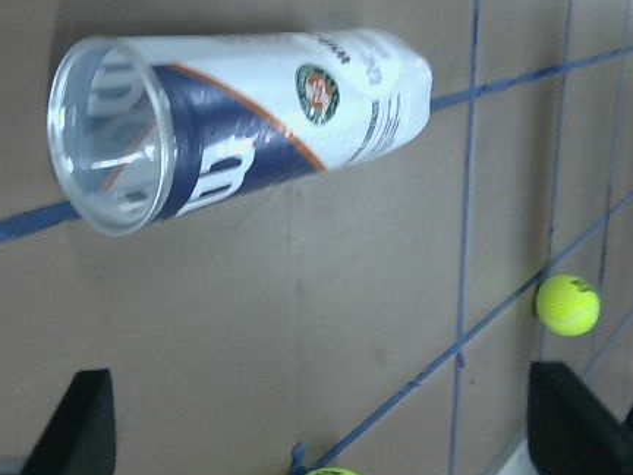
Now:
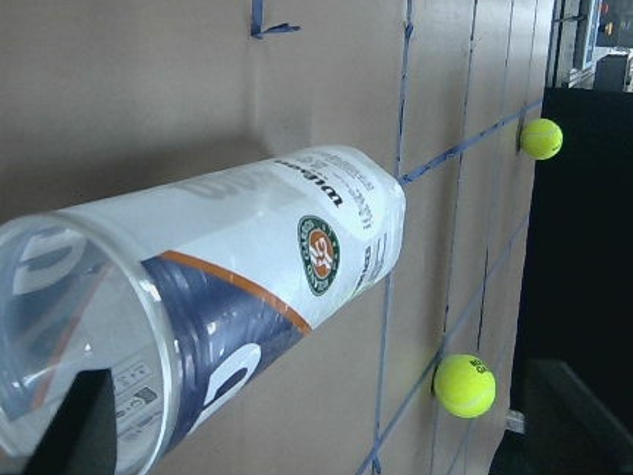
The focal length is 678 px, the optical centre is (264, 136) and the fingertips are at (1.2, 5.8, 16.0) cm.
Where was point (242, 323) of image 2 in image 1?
[235, 125]
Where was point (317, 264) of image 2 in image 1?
[312, 99]
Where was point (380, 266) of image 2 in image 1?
[395, 124]
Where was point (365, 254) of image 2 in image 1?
[372, 106]
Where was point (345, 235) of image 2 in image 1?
[347, 85]
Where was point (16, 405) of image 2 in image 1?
[88, 183]
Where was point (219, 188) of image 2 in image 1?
[234, 38]
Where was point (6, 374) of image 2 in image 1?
[81, 159]
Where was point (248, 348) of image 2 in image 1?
[240, 144]
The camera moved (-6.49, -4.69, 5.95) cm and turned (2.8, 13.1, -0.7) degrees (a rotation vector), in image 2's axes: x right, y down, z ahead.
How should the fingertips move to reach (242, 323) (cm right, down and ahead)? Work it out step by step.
Match in image 1: (235, 125)
Lens distortion: small
Corrected for the turn = (235, 125) rotated by (-2.8, -13.1, 0.7) degrees = (75, 157)
Parallax in x = 75 − 242 = -167 px
Pixels from centre = 75 − 264 = -189 px
Depth = (focal length × move right − pixels from centre × move ahead) ÷ parallax = (678 × (-6.49) − (-189) × 5.95) ÷ (-167) = (-4400.22 − (-1124.55)) ÷ (-167) = -3275.67 ÷ (-167) = 19.6 cm
Right of the camera = (x − centre x) × depth ÷ focal length = (242 − 264) × 19.6 ÷ 678 = -0.6 cm
Down from the camera = (y − centre y) × depth ÷ focal length = (323 − 136) × 19.6 ÷ 678 = 5.4 cm
Offset = (right, down, depth) − fingertips = (-0.6, 5.4, 19.6) − (1.2, 5.8, 16.0) = (-1.8, -0.4, 3.6) cm
Would the fingertips close on that exact spot? no
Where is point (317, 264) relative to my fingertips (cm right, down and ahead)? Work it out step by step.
Match in image 1: (312, 99)
Lens distortion: small
Corrected for the turn = (312, 99) rotated by (-2.8, -13.1, 0.7) degrees = (156, 132)
Parallax in x = 156 − 317 = -161 px
Pixels from centre = 156 − 264 = -108 px
Depth = (focal length × move right − pixels from centre × move ahead) ÷ parallax = (678 × (-6.49) − (-108) × 5.95) ÷ (-161) = (-4400.22 − (-642.6)) ÷ (-161) = -3757.62 ÷ (-161) = 23.3 cm
Right of the camera = (x − centre x) × depth ÷ focal length = (317 − 264) × 23.3 ÷ 678 = 1.8 cm
Down from the camera = (y − centre y) × depth ÷ focal length = (264 − 136) × 23.3 ÷ 678 = 4.4 cm
Offset = (right, down, depth) − fingertips = (1.8, 4.4, 23.3) − (1.2, 5.8, 16.0) = (0.6, -1.4, 7.3) cm
Would the fingertips close on that exact spot? no
